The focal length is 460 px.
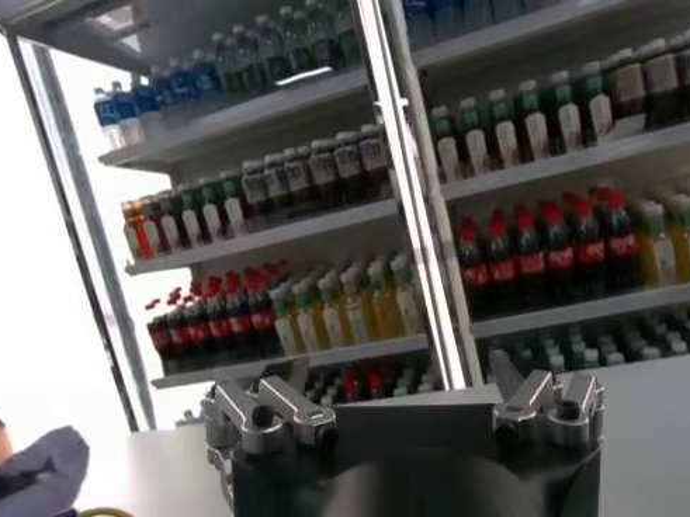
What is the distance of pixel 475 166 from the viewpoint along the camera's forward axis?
114.4 cm

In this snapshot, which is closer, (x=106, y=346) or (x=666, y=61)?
(x=666, y=61)

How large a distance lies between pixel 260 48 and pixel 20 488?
3.898ft

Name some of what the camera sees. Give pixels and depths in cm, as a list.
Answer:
- shirt (41,471): 44.4 cm

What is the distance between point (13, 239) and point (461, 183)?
7.311ft

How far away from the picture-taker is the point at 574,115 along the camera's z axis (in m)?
1.05

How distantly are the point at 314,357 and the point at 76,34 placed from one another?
1.23 m

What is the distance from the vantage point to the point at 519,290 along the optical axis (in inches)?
44.47

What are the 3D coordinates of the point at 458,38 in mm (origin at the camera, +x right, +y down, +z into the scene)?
(277, -533, 1094)

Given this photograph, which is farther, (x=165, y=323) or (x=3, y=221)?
(x=3, y=221)

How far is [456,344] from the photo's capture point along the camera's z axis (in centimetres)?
107.9

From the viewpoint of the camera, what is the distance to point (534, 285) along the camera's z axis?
110.6cm

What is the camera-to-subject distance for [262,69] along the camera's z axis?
133.2cm

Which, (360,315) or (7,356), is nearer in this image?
(360,315)

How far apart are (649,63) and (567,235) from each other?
431 millimetres

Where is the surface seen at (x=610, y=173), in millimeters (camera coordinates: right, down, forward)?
(789, -253, 1293)

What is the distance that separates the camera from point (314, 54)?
4.181 ft

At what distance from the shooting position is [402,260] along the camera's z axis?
1228 mm
